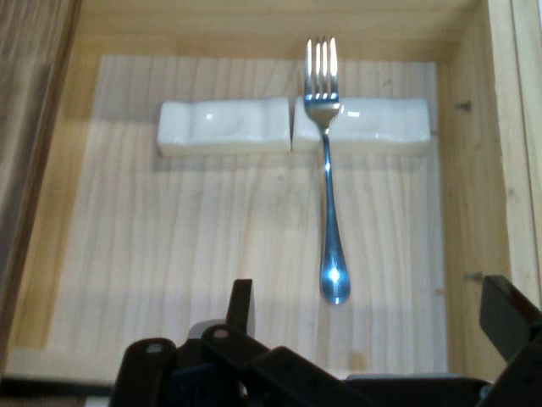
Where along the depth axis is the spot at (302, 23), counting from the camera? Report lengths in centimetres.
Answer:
40
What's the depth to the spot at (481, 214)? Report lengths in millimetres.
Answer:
326
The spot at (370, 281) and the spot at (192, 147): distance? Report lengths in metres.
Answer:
0.17
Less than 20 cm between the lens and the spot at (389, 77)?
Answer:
no
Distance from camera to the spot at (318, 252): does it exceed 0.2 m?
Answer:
yes
